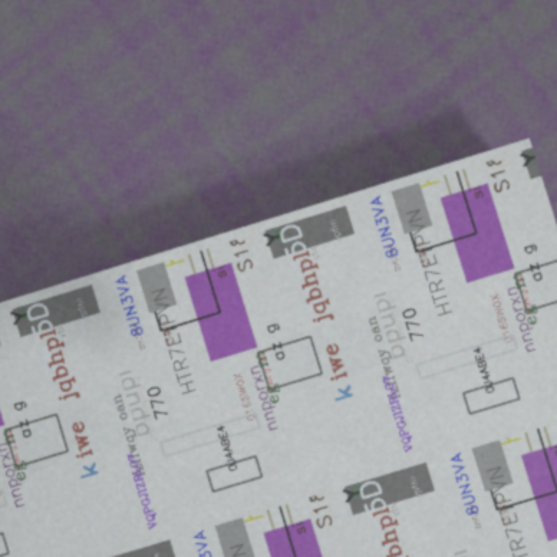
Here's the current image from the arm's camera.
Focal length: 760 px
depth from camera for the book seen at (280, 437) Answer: 212 mm.
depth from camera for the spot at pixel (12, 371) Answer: 211 mm.
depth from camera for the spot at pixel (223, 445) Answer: 212 mm.
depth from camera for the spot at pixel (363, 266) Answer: 211 mm.
